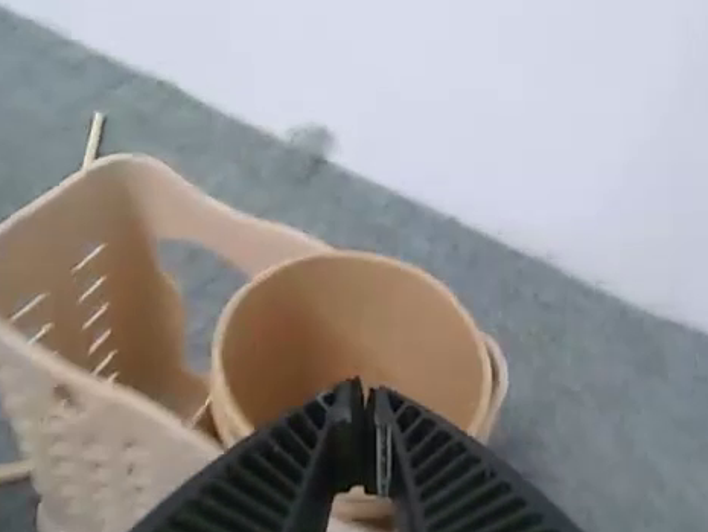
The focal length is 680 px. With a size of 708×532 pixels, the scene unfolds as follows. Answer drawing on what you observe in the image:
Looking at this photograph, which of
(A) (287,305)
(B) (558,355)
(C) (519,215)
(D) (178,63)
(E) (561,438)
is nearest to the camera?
(A) (287,305)

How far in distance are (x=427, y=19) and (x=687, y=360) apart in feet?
0.909

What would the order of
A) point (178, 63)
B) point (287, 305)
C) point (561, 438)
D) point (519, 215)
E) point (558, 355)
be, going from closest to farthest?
point (287, 305), point (561, 438), point (558, 355), point (519, 215), point (178, 63)

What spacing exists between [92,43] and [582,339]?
0.433m

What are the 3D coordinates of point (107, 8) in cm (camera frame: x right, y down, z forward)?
(-18.1, -19.0, 52.7)

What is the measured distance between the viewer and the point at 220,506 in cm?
9.4

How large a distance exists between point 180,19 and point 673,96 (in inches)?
13.33

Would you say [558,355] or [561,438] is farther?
[558,355]

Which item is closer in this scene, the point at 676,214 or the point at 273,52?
the point at 676,214

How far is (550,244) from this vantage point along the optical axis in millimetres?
480

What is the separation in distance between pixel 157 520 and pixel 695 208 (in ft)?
1.346

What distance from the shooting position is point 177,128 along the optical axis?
1.647ft

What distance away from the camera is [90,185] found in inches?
9.24

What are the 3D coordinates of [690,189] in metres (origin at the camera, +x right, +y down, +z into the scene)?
(0.209, -0.047, 0.410)

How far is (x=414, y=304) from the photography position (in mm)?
232

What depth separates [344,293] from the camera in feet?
0.773

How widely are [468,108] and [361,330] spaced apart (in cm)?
24.3

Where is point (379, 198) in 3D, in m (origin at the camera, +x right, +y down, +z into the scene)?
(0.019, -0.048, 0.490)

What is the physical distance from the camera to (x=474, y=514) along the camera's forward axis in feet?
0.299

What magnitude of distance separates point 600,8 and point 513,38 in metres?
0.053

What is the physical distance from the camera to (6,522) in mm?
313

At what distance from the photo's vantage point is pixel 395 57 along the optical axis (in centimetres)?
44.3

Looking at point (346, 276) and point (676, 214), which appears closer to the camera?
point (346, 276)
